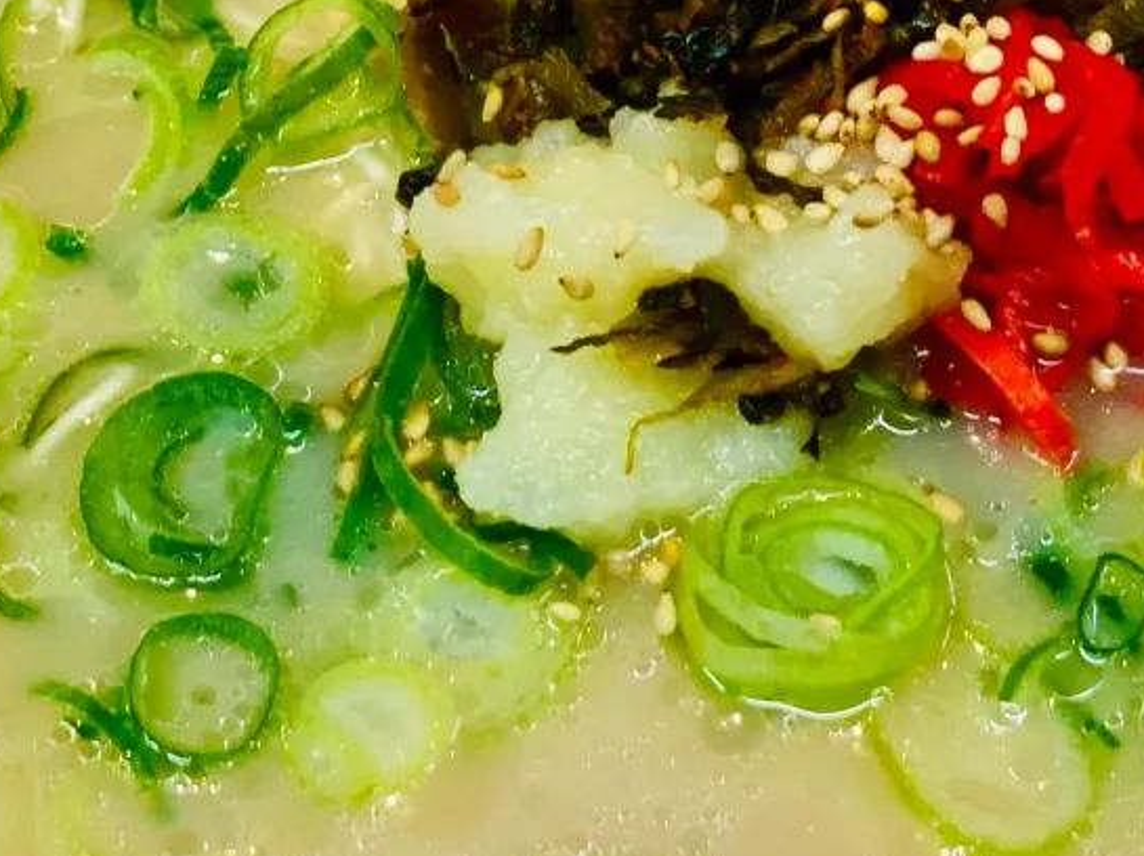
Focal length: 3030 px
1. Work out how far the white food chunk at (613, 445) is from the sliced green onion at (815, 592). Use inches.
Roughly 0.8 inches
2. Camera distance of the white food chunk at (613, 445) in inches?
Roughly 10.0 inches
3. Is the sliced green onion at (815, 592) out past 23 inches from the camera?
No
